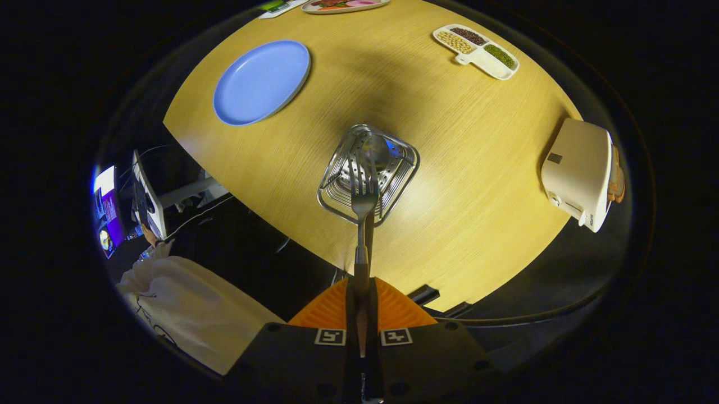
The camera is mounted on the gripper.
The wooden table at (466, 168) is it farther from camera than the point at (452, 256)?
no
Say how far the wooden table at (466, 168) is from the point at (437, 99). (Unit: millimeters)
Roughly 129 millimeters.
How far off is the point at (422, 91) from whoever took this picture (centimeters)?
It's 20.4 centimeters away.
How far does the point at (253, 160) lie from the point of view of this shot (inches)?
The camera is 10.2 inches from the point at (253, 160).
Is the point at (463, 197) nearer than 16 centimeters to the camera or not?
no
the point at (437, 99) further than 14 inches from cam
no
